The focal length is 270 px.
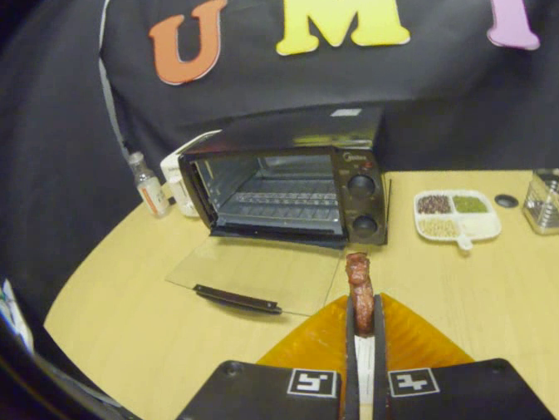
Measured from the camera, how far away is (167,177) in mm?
592

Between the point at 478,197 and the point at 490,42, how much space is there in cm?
48.6

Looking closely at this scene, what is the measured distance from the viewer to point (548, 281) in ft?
0.741

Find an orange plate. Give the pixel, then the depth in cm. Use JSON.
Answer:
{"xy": [317, 342], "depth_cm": 9.3}

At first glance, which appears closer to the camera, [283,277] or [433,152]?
[283,277]

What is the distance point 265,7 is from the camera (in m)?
0.556

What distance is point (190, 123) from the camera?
84.6 cm

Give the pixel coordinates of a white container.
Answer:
[179, 180]

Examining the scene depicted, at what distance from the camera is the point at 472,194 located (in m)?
0.428

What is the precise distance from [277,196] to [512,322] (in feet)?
1.630

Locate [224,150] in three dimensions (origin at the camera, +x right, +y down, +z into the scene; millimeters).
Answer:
(-94, -105, 422)

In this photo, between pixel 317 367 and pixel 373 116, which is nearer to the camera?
pixel 317 367

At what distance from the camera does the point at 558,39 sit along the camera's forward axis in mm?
251

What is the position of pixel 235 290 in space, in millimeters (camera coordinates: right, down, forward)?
(-82, 152, 429)

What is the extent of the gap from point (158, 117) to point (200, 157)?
0.605m

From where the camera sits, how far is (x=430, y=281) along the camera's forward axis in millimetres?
329

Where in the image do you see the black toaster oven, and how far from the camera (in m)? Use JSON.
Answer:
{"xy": [292, 188], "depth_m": 0.579}

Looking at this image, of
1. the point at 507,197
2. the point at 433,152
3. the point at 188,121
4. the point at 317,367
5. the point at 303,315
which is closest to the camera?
the point at 317,367

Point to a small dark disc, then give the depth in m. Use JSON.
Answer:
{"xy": [506, 201], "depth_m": 0.394}

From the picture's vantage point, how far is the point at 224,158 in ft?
1.390

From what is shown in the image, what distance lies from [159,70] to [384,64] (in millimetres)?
760
